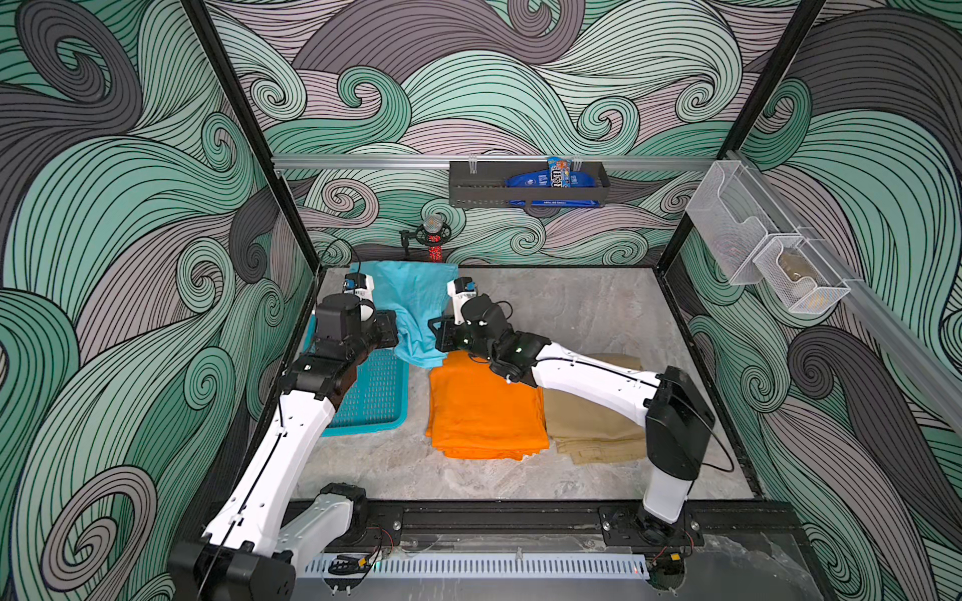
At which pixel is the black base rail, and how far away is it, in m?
(384, 524), 0.740 m
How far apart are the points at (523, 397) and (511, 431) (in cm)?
8.9
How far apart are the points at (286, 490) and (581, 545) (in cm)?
59.1
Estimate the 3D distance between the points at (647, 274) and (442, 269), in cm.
74.7
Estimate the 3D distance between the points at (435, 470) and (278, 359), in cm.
56.9
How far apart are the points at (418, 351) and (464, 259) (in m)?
0.536
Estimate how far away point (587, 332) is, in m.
1.066
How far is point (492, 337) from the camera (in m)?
0.611
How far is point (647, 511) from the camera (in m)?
0.638
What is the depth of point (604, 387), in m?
0.510
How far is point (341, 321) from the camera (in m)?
0.546
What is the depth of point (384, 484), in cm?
80.6
